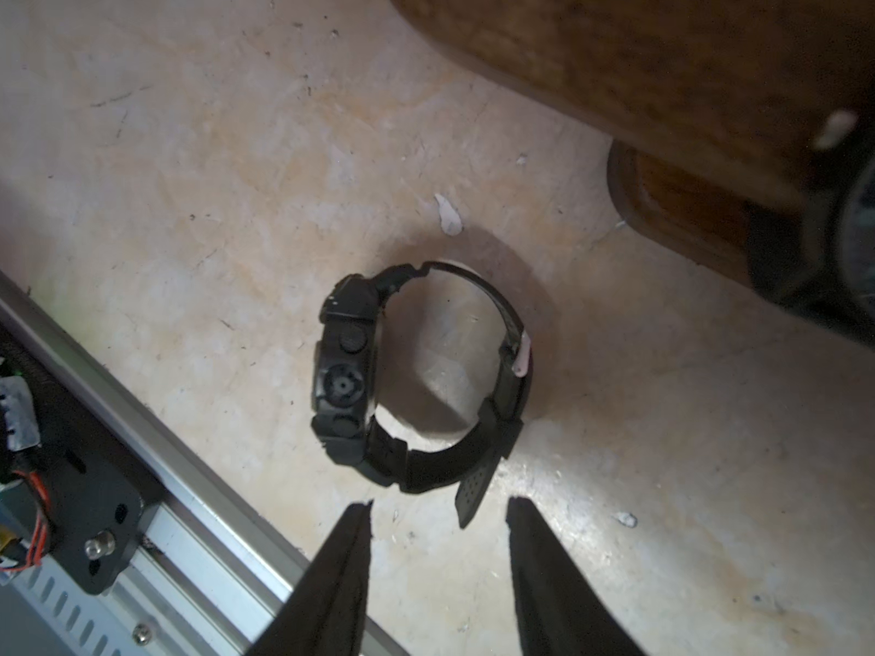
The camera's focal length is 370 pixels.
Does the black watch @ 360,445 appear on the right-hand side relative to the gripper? no
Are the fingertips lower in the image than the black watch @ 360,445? yes
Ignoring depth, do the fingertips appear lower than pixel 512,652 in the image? no
